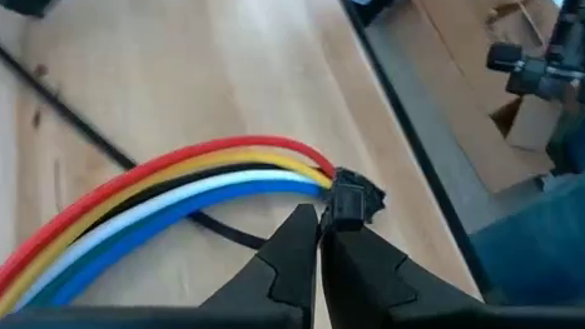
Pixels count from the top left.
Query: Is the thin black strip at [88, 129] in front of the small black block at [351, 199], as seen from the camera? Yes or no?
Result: no
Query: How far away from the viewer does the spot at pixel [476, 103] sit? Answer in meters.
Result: The range from the camera to the spot at pixel [476, 103] is 2.471 m.
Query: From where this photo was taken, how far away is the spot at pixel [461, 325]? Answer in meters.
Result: The spot at pixel [461, 325] sits 0.039 m from the camera.
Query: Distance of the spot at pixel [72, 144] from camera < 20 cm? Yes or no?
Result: yes
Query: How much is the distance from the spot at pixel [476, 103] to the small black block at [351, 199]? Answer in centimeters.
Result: The straight-line distance between the spot at pixel [476, 103] and the small black block at [351, 199] is 264.1 cm.
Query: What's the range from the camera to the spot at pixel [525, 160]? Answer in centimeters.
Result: The distance between the lens and the spot at pixel [525, 160] is 239.0 cm.
